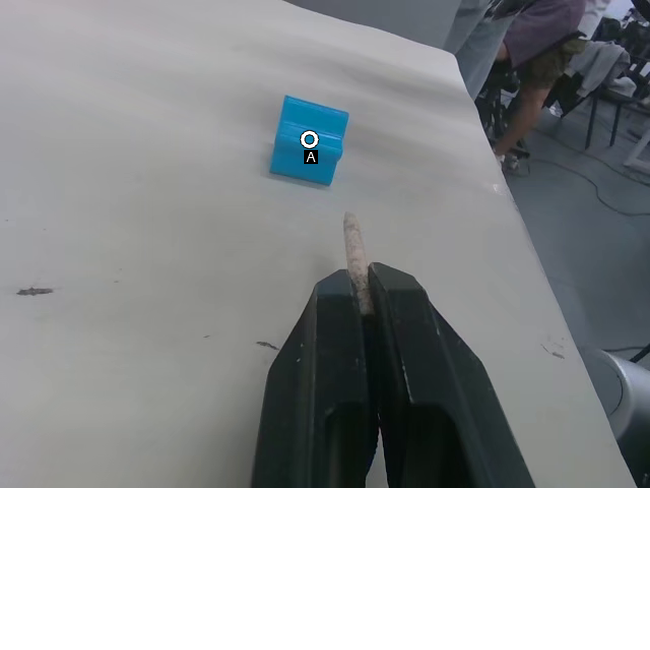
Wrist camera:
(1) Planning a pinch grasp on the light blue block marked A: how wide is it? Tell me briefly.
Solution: Maybe 3 cm.
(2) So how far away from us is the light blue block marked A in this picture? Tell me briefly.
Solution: It's roughly 17 cm from the lens.
